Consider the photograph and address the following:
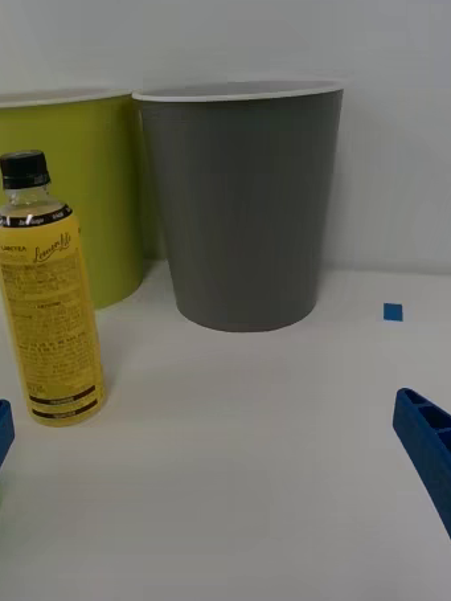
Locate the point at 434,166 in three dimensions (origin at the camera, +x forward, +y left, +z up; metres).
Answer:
(0.577, -0.233, 0.150)

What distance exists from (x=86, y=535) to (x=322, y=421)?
184 millimetres

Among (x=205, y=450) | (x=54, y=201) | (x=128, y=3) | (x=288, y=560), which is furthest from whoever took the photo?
(x=128, y=3)

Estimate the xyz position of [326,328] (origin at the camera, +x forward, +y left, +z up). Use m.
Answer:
(0.523, -0.099, -0.027)

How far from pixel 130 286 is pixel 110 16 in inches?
12.50

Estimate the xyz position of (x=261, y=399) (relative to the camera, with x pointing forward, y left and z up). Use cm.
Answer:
(42.8, -2.8, -7.9)

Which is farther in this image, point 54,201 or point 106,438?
point 106,438

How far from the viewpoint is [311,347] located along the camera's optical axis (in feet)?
1.620

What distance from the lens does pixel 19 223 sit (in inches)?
13.31

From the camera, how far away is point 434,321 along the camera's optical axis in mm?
528

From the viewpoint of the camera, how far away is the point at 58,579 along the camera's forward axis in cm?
29.4

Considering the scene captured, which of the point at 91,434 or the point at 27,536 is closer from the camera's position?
the point at 27,536

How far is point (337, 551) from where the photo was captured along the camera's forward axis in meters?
0.306

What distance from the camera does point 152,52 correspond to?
58.5 cm

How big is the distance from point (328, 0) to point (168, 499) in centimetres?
49.8

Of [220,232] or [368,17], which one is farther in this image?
[368,17]

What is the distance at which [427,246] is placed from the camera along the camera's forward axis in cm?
62.0

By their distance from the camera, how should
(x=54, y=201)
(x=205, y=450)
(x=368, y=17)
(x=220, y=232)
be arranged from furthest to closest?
(x=368, y=17), (x=220, y=232), (x=205, y=450), (x=54, y=201)

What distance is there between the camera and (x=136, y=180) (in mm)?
565

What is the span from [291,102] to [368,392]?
24.2cm

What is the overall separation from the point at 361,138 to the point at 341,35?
0.113 metres

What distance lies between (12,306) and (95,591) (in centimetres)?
18.7

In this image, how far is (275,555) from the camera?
30.5cm
